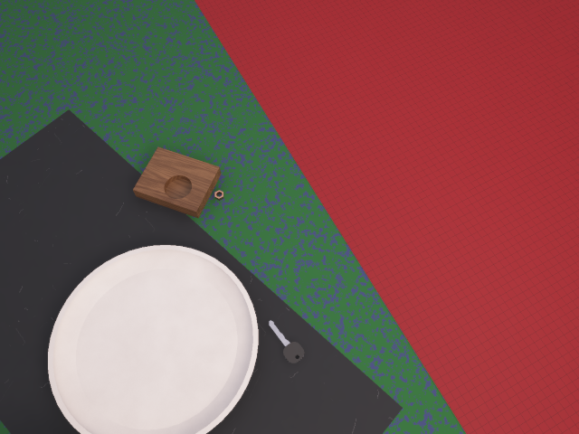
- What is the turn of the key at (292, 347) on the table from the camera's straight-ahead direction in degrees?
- 37 degrees
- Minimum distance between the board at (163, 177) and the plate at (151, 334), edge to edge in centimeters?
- 4.4 cm
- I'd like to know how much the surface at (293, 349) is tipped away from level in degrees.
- 0 degrees
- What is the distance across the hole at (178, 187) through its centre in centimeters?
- 3.1 cm
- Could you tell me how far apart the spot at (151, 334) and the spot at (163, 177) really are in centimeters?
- 17.6 cm
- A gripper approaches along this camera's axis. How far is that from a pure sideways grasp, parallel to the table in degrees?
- 63 degrees
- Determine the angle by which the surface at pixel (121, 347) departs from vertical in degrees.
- 90 degrees
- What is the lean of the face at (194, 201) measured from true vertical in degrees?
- 90 degrees
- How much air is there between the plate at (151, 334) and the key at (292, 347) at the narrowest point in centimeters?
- 1.7 cm
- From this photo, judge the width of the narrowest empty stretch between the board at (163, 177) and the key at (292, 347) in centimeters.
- 14.3 cm
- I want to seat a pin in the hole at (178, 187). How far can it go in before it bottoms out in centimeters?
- 0.9 cm
